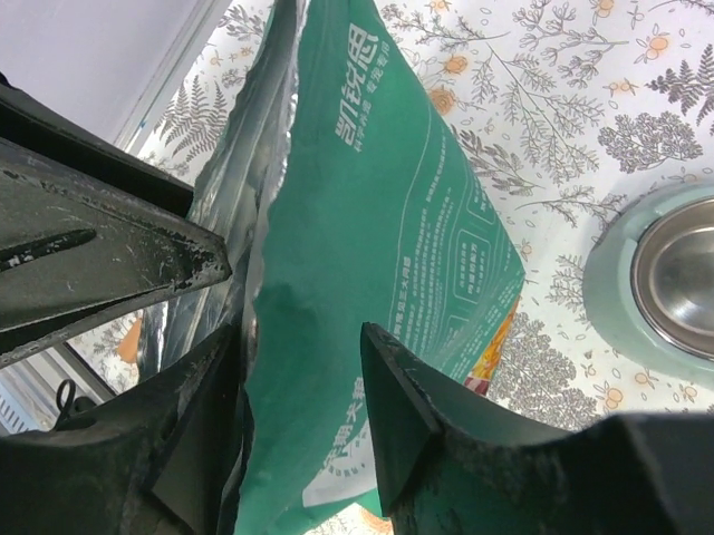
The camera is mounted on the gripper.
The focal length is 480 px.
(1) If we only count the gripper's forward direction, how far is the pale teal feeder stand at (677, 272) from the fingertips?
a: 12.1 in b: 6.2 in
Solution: b: 6.2 in
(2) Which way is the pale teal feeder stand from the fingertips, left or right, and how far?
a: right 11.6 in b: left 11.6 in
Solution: a: right 11.6 in
